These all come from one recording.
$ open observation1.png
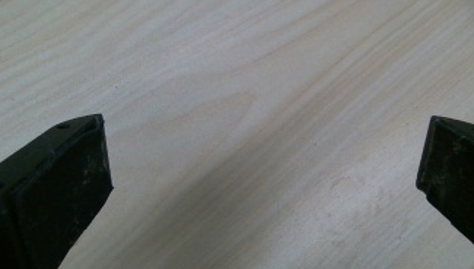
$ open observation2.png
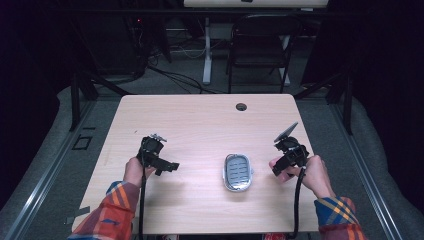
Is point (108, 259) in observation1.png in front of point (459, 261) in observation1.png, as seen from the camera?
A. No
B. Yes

B.

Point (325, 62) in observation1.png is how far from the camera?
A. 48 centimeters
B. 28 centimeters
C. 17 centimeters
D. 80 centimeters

C.

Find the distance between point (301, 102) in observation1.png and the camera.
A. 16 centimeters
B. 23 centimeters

A.

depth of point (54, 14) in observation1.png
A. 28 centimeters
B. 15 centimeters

B.

